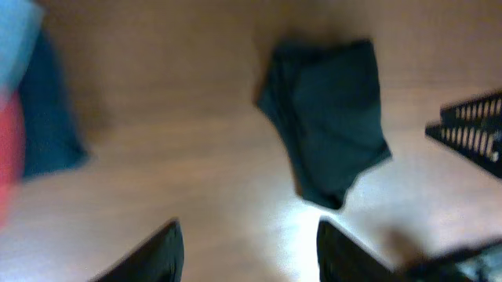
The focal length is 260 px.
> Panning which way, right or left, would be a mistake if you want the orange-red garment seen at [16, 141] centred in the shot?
right
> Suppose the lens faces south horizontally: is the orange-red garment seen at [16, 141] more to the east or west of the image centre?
east
